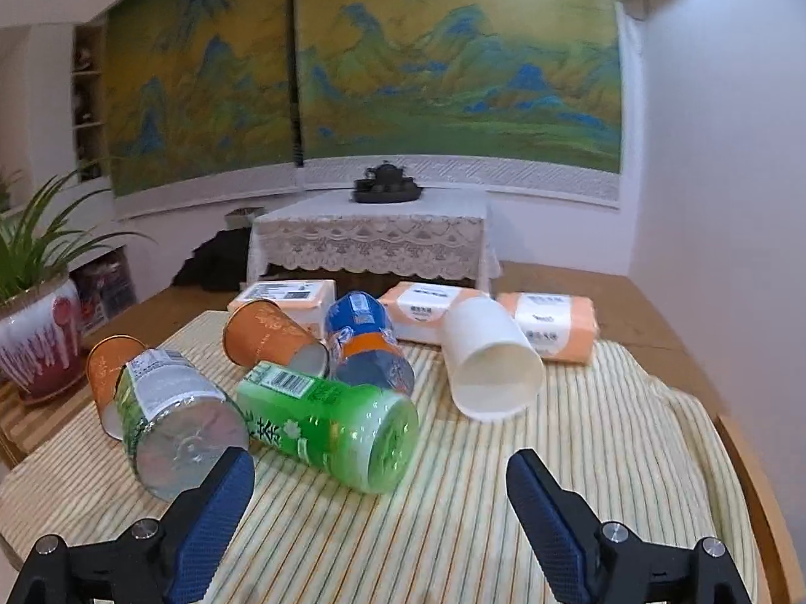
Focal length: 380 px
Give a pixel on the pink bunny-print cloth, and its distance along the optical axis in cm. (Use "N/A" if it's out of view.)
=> N/A
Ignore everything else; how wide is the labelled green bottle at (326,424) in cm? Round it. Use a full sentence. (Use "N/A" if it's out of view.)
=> Width-wise, the labelled green bottle at (326,424) comes in at 5 cm.
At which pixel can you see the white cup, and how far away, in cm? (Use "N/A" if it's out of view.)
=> (490,363), 27 cm
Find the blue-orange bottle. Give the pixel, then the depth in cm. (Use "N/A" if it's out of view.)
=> (367,342), 29 cm
